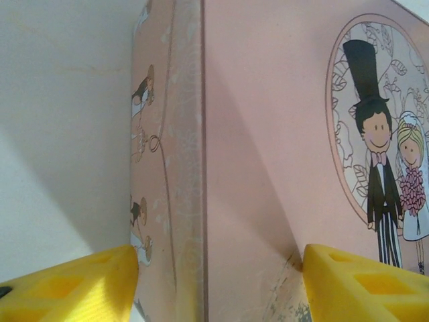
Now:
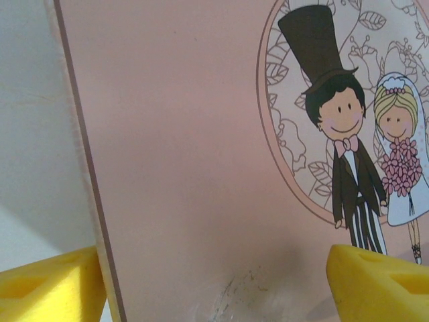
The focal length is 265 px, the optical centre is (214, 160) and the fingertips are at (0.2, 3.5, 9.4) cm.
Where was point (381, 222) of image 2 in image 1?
[398, 234]
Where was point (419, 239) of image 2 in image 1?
[423, 258]
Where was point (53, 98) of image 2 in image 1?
[102, 72]
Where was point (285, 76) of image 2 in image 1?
[344, 87]
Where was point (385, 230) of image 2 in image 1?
[401, 242]
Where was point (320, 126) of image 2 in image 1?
[363, 136]
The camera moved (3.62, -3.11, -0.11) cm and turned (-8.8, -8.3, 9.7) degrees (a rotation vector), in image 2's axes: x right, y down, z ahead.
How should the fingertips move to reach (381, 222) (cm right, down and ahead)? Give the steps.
Match in image 1: (398, 234)
Lens distortion: small
With the camera's turn undone = (398, 234) rotated by (8.8, 8.3, -9.7) degrees = (464, 160)
Disparity in x = 464 - 381 = 83 px
Pixels from centre = 464 - 214 = 250 px
Depth = (focal length · move right - pixels from centre · move ahead) / disparity = (265 · 3.62 - 250 · (-0.11)) / 83 = (959.3 - (-27.5)) / 83 = 986.8 / 83 = 11.9 cm
Right of the camera = (x - centre x) · depth / focal length = (381 - 214) · 11.9 / 265 = 7.5 cm
Down from the camera = (y - centre y) · depth / focal length = (222 - 160) · 11.9 / 265 = 2.8 cm
Offset = (right, down, depth) - fingertips = (7.5, 2.8, 11.9) - (0.2, 3.5, 9.4) = (7.3, -0.7, 2.5) cm
Between the fingers? no
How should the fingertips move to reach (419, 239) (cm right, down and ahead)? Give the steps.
Match in image 1: (423, 258)
Lens distortion: small
With the camera's turn undone = (423, 258) rotated by (8.8, 8.3, -9.7) degrees = (496, 181)
Disparity in x = 496 - 419 = 77 px
Pixels from centre = 496 - 214 = 282 px
Depth = (focal length · move right - pixels from centre · move ahead) / disparity = (265 · 3.62 - 282 · (-0.11)) / 77 = (959.3 - (-31.02)) / 77 = 990.32 / 77 = 12.9 cm
Right of the camera = (x - centre x) · depth / focal length = (419 - 214) · 12.9 / 265 = 10.0 cm
Down from the camera = (y - centre y) · depth / focal length = (239 - 160) · 12.9 / 265 = 3.8 cm
Offset = (right, down, depth) - fingertips = (10.0, 3.8, 12.9) - (0.2, 3.5, 9.4) = (9.8, 0.3, 3.5) cm
Between the fingers? no
